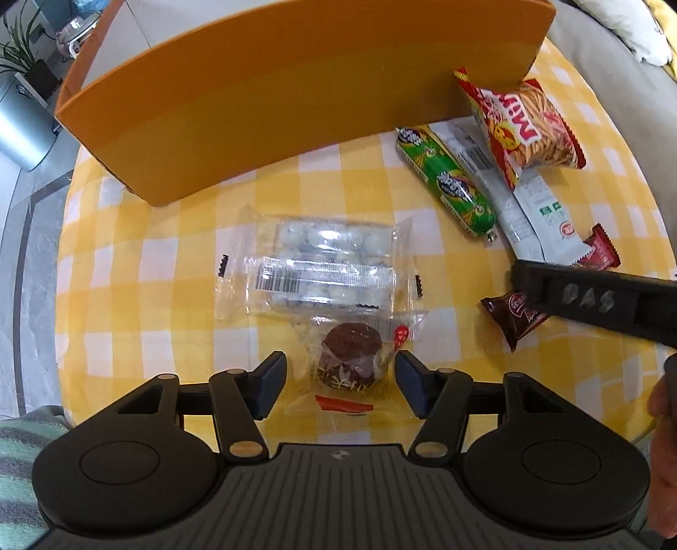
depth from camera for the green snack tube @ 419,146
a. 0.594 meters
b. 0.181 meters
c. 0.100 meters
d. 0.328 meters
b. 0.181 meters
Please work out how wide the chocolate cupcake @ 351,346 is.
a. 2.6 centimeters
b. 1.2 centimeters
a. 2.6 centimeters
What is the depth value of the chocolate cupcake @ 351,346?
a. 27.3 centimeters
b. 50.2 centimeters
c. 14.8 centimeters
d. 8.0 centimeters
c. 14.8 centimeters
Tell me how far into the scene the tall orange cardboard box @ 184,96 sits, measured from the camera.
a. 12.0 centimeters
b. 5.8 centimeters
a. 12.0 centimeters
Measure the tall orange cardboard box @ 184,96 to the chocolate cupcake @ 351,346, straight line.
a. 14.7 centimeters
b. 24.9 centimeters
a. 14.7 centimeters
